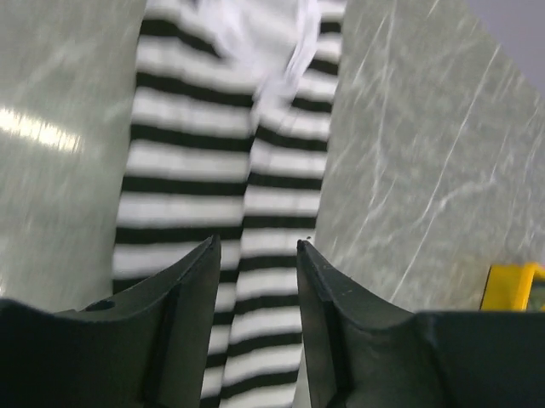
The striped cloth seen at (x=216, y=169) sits 150 millimetres from the gripper's fingertips.
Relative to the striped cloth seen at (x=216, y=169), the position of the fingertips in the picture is lower.
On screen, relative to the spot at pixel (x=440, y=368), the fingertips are higher.
